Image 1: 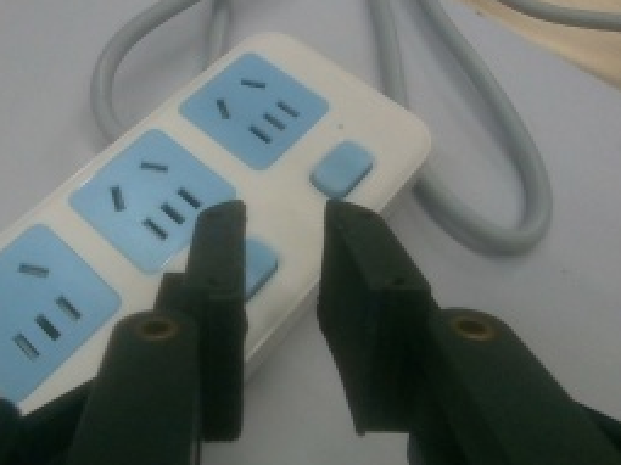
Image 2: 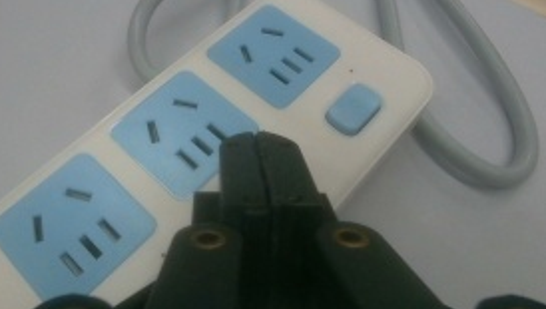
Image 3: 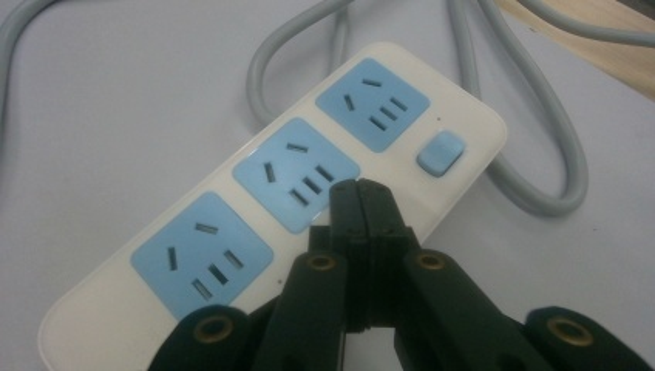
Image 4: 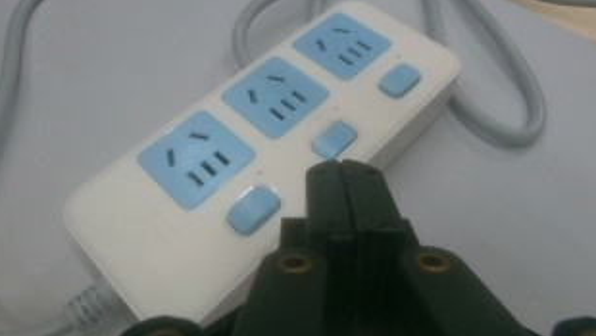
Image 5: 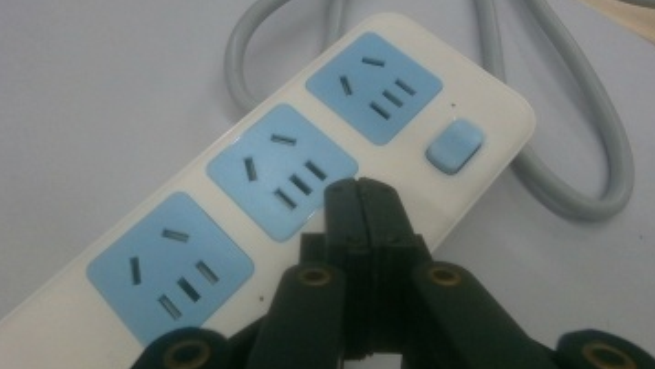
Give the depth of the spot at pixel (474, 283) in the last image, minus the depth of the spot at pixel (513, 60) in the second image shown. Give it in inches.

-5.1

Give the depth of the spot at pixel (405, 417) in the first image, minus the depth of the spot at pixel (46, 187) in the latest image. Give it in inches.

-2.7

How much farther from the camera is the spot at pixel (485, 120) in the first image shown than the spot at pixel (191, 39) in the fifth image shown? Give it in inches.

1.2

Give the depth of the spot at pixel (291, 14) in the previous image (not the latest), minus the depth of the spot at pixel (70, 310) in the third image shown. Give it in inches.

5.7

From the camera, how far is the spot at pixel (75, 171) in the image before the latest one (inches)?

7.6

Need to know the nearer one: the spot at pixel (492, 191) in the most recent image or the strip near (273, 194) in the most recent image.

strip near (273, 194) in the most recent image

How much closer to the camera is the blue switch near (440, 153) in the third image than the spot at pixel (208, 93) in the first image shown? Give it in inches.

1.4

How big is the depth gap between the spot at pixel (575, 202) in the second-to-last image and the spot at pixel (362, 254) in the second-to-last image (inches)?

3.9

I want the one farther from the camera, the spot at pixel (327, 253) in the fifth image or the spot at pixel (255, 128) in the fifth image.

spot at pixel (255, 128) in the fifth image

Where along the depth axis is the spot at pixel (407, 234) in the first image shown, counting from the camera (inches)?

7.1

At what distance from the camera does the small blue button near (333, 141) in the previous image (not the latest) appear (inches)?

6.4

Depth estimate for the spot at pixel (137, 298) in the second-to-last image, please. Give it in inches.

5.2

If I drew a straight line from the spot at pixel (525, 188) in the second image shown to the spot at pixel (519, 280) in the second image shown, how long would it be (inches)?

1.4

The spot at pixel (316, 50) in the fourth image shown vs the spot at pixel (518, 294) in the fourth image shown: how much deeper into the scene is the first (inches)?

1.1

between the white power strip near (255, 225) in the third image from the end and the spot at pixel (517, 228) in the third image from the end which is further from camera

spot at pixel (517, 228) in the third image from the end

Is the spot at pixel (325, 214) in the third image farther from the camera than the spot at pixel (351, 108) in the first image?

no

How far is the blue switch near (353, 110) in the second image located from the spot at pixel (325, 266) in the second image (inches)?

3.1

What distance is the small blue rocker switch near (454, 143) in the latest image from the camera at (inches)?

4.8

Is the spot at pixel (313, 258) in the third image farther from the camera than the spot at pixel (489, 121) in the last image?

no

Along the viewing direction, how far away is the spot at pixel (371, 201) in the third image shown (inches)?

3.5

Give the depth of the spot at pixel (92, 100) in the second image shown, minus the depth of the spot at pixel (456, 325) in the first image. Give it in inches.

3.6

